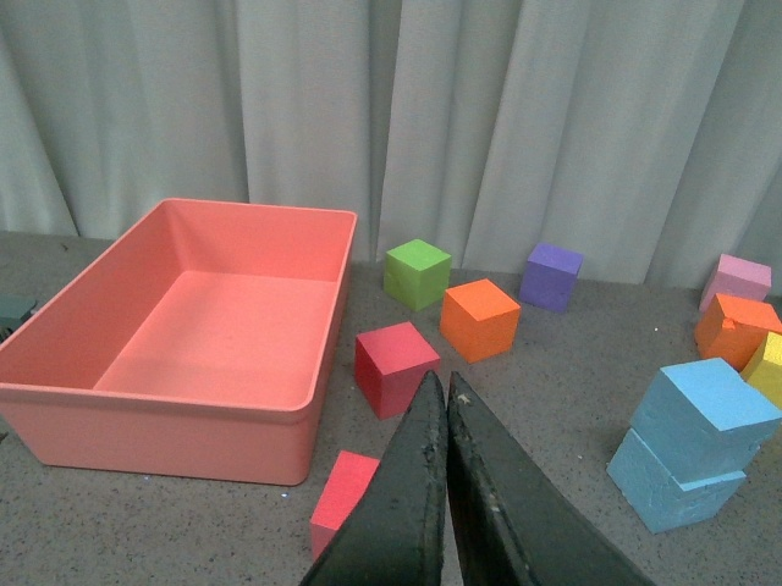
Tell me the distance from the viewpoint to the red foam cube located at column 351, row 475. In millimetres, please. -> About 336 mm from the camera.
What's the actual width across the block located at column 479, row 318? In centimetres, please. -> I'd say 9.5 cm.
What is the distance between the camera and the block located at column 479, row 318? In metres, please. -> 0.503 m, roughly.
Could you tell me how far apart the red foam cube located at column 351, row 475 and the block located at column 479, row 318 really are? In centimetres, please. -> 22.9 cm or so.
